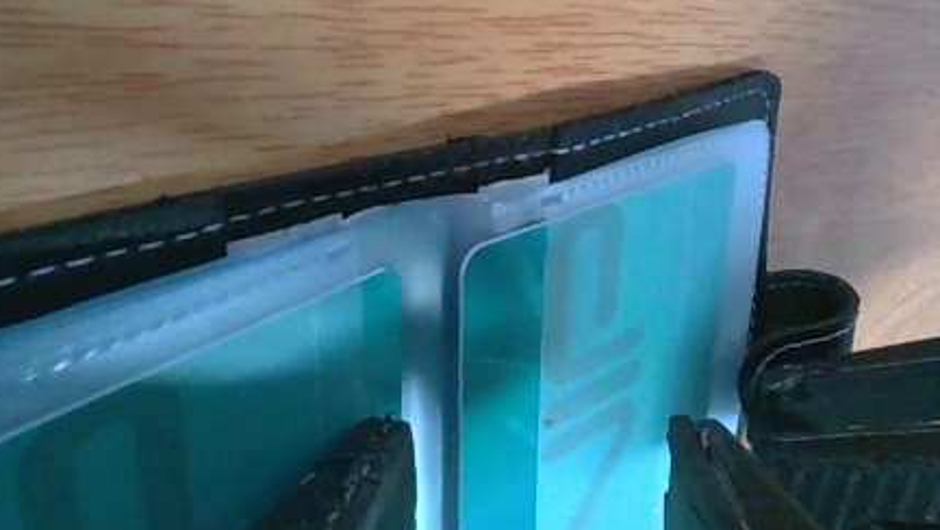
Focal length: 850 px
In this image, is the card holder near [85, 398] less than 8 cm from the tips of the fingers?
yes
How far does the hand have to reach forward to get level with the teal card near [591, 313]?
2.3 cm
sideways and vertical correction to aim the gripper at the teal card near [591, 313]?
right: 0.7 cm; up: 0.4 cm
